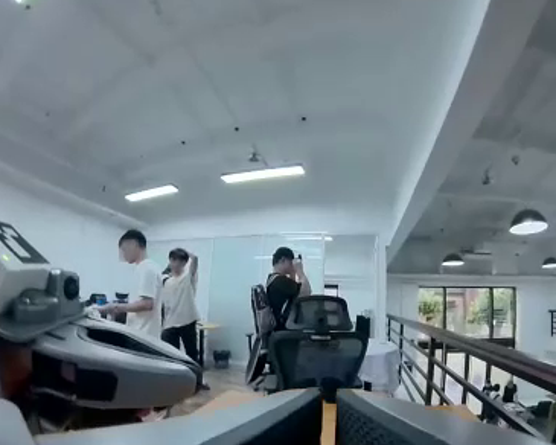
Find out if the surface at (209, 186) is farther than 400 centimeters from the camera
yep
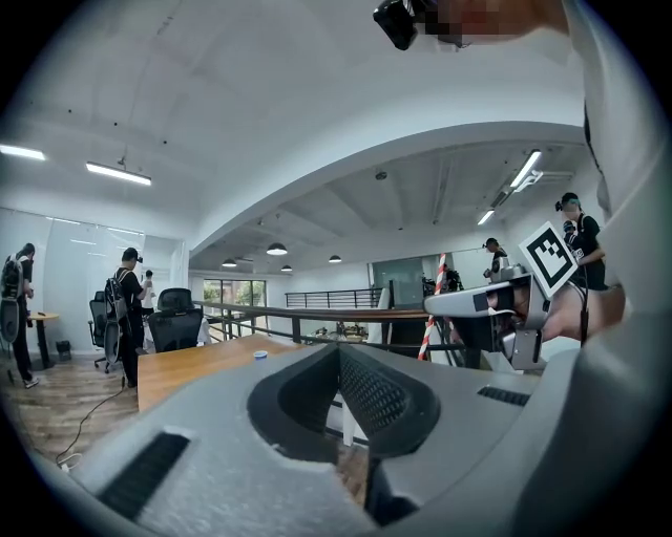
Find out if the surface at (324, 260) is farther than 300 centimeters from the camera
yep
